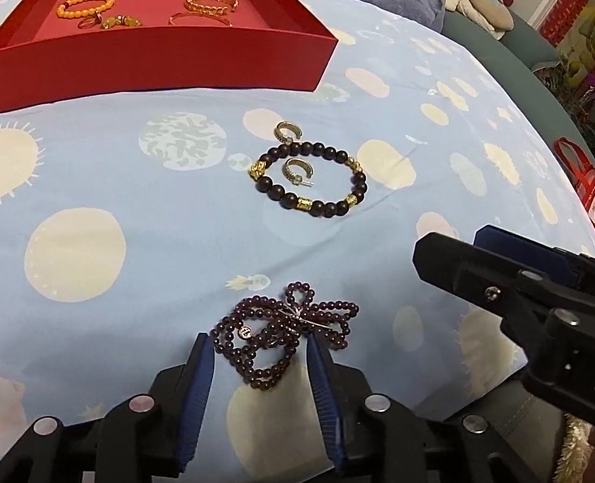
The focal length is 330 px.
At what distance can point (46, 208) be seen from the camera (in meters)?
0.128

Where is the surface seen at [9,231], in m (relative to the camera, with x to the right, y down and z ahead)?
(-0.136, -0.007, 0.115)

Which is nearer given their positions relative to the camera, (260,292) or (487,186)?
(260,292)

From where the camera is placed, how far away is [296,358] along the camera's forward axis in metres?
0.137

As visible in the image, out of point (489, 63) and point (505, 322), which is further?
point (489, 63)

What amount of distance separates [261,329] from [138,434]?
0.080 metres

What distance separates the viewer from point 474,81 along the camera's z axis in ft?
1.512

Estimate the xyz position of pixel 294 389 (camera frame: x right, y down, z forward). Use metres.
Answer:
(0.000, 0.062, 0.130)

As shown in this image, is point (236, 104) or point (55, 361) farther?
point (236, 104)

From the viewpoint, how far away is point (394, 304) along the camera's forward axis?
6.65 inches

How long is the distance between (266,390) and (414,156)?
0.207 metres

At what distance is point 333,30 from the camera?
1.135 ft

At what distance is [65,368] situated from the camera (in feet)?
0.326

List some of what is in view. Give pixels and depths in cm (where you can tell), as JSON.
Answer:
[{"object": "purple bead string", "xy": [281, 336]}, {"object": "red tray", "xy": [160, 60], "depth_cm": 17.3}, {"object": "light blue planet-print sheet", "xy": [43, 206], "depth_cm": 12.8}]

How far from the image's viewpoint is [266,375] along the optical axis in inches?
5.03

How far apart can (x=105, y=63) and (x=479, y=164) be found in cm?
32.6

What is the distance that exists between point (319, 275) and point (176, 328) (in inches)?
2.85

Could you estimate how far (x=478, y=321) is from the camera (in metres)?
0.186
